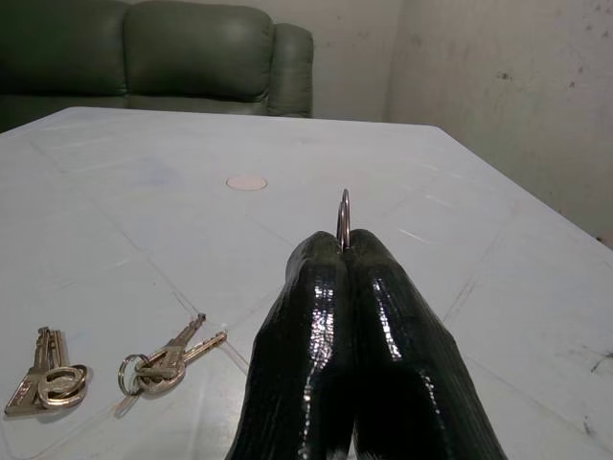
Query: How far from the camera would you say the point at (94, 242) is? I need it in centimetres.
Result: 32.7 cm
Query: Could you estimate how much farther the point at (107, 216) is from the camera than the point at (329, 237)? I need it in centimetres.
Result: 27.9 cm
Query: Tell me the distance between the camera and the point at (467, 64). I need it in centimetres.
Result: 98.5 cm
